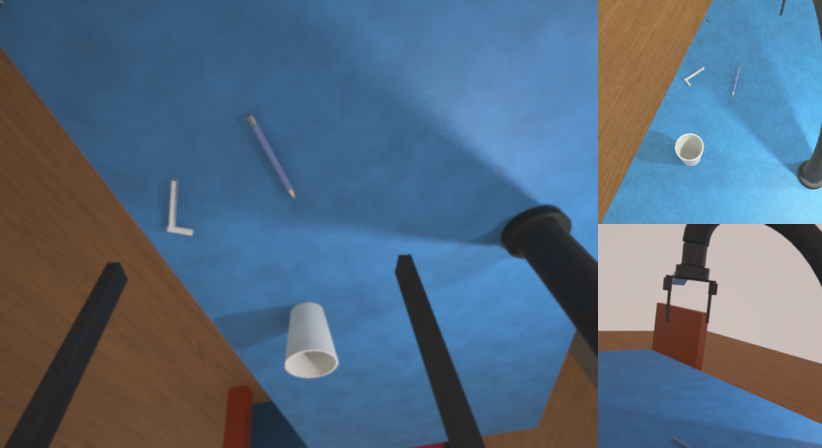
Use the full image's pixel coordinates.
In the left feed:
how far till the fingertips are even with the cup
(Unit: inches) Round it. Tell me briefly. The remaining forward travel before the fingers are even with the cup is 8 inches.
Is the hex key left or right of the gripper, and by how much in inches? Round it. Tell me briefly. Relative to the jaws, the side-to-side position of the hex key is 6 inches left.
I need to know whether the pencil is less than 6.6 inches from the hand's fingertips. No
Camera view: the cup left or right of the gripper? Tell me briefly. To bring the tool in line with the cup, nudge it right.
